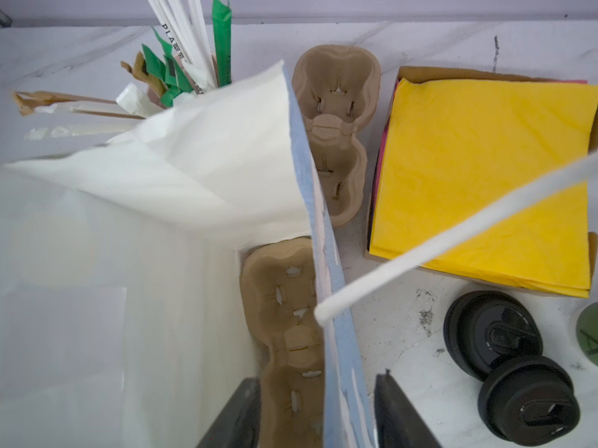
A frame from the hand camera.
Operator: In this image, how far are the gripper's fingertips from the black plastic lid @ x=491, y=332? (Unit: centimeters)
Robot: 25.7 cm.
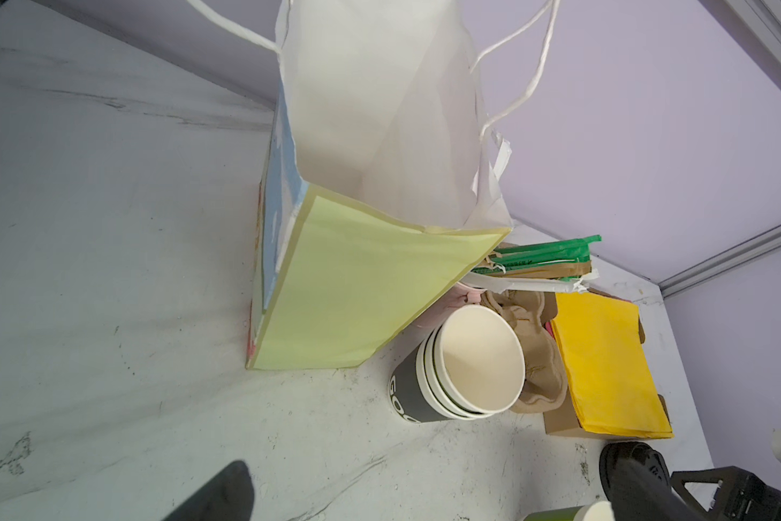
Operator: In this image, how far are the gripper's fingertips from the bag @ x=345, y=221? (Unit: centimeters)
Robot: 10.7 cm.
